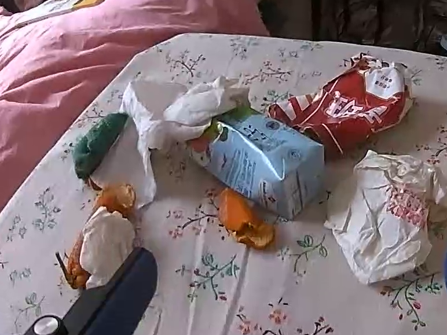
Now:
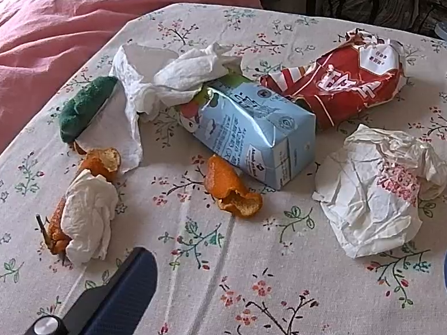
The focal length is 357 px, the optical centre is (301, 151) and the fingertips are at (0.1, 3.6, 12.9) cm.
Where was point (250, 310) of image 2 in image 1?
out of view
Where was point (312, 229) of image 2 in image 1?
[325, 258]
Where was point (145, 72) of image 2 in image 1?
[154, 109]
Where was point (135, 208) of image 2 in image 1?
[152, 243]
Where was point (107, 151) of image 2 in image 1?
[122, 187]
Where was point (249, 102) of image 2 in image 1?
[258, 134]
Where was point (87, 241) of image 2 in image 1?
[106, 276]
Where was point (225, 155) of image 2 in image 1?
[237, 188]
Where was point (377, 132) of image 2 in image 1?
[385, 158]
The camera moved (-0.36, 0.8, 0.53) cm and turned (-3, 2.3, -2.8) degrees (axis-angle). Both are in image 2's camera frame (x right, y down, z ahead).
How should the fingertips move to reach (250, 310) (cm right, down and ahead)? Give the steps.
Same point in image 1: out of view, so can't triangulate
Depth by eye: about 18.1 cm
Right of the camera: about -2.8 cm
Down from the camera: about 8.8 cm
From the fingertips = (right, down, depth) - fingertips = (-2.8, 8.8, 18.1) - (0.1, 3.6, 12.9) = (-2.9, 5.2, 5.2) cm
Between the fingers? no
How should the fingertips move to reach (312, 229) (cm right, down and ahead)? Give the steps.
Same point in image 1: (325, 258)
Lens distortion: small
Corrected for the turn = (325, 258) rotated by (3, -2.3, 2.8) degrees = (306, 238)
Parallax in y = 238 - 229 = 9 px, too small to triangulate
Depth by eye: about 22.3 cm
Right of the camera = (x - centre x) * depth / focal length = (312 - 301) * 22.3 / 357 = 0.7 cm
Down from the camera = (y - centre y) * depth / focal length = (229 - 151) * 22.3 / 357 = 4.9 cm
From the fingertips = (right, down, depth) - fingertips = (0.7, 4.9, 22.3) - (0.1, 3.6, 12.9) = (0.6, 1.3, 9.4) cm
Between the fingers? no
